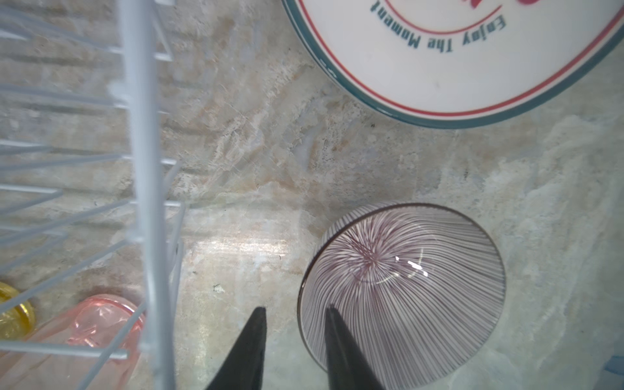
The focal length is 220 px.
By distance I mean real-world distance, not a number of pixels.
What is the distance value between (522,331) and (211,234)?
0.285 metres

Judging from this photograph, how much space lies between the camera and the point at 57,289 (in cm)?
17.6

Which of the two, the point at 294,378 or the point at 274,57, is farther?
the point at 294,378

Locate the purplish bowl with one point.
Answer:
(405, 287)

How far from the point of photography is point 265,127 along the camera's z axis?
14.7 centimetres

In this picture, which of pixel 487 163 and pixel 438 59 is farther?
pixel 487 163

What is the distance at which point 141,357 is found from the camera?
0.641ft

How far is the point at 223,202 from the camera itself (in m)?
0.160

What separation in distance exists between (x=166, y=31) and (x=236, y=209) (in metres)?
0.112

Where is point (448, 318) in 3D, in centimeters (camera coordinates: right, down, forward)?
(9.3, 7.0, 13.2)

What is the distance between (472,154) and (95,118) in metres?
0.258

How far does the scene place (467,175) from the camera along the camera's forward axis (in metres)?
0.159

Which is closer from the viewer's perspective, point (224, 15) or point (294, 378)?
point (224, 15)

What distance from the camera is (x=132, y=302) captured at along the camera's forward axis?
0.594ft

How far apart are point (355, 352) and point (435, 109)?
121mm

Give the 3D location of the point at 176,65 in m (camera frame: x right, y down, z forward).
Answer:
(-0.074, -0.076, 0.136)

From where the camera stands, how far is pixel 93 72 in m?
0.136

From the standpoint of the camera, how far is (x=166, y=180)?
155 mm
